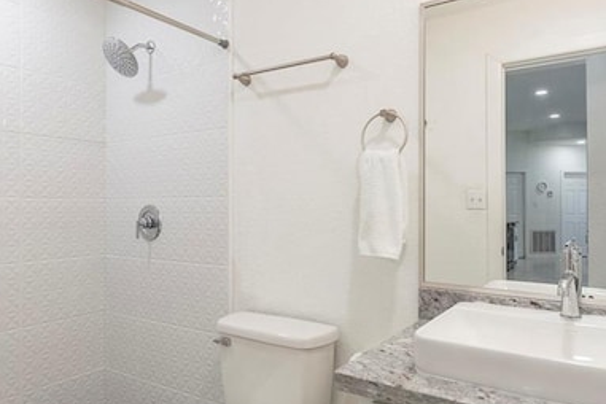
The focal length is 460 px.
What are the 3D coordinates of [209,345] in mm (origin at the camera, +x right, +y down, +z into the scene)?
(-411, 628, 1977)

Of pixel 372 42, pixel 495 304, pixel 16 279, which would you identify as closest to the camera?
pixel 495 304

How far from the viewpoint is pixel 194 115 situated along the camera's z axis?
6.63ft

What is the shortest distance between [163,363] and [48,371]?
21.0 inches

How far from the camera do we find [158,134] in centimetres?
215

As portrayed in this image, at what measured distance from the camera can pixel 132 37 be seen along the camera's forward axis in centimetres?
227

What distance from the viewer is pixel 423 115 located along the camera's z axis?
4.77 ft

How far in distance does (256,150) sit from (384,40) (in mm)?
639

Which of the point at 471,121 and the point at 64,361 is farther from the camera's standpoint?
the point at 64,361

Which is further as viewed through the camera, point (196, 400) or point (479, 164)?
point (196, 400)

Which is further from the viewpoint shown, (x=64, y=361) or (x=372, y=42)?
(x=64, y=361)

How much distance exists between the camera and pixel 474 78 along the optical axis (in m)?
1.41

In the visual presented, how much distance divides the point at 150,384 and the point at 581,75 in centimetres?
213

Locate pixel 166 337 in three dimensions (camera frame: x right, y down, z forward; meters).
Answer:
(-0.64, 0.63, 2.11)

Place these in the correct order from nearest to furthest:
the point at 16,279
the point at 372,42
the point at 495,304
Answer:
the point at 495,304 < the point at 372,42 < the point at 16,279

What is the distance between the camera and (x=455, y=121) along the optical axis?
1429mm

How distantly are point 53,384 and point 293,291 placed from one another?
1.31 meters

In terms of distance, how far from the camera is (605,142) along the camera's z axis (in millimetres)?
1253

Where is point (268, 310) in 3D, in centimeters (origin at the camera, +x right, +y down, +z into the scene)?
(-14, 43, 179)

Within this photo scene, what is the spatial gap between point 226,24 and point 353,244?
108cm

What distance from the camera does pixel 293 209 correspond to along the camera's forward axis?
5.70 feet

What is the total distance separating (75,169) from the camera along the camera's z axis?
2228mm

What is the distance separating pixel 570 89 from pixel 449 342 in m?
0.82
